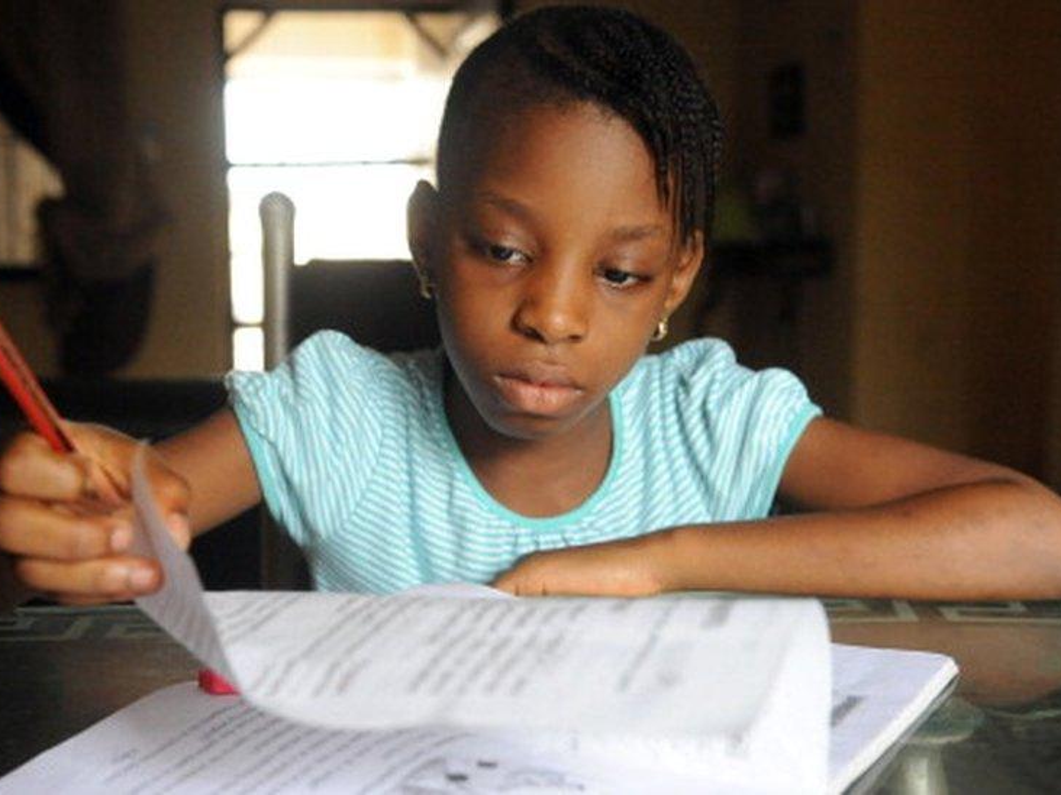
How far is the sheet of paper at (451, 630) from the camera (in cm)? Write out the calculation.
Edge pixels: (131, 477), (828, 639)
True size ≈ 22.7 cm
Size in the image = sqrt((828 - 131)^2 + (639 - 477)^2) = 716 px
Focal length ≈ 1610 px
Depth = focal length * true size / size in the image = 1610 * 22.7 / 716 = 51.0 cm
